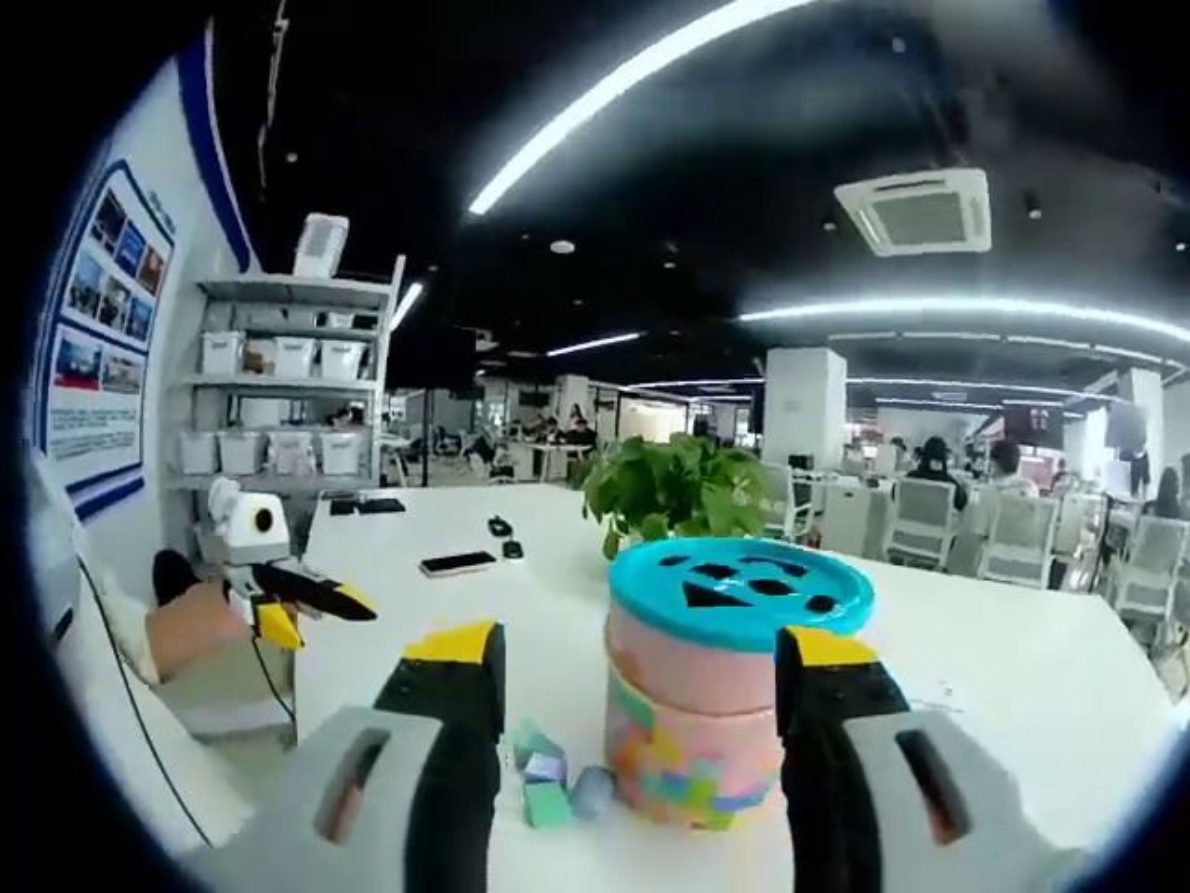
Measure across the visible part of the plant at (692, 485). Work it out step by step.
Real size ≈ 34.2 cm
Edges: (583, 504), (765, 474)
Size in pixels = √((765 − 583)² + (504 − 474)²) = 184 px
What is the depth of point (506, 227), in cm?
281.4
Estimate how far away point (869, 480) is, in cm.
293.3
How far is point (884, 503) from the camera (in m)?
2.583
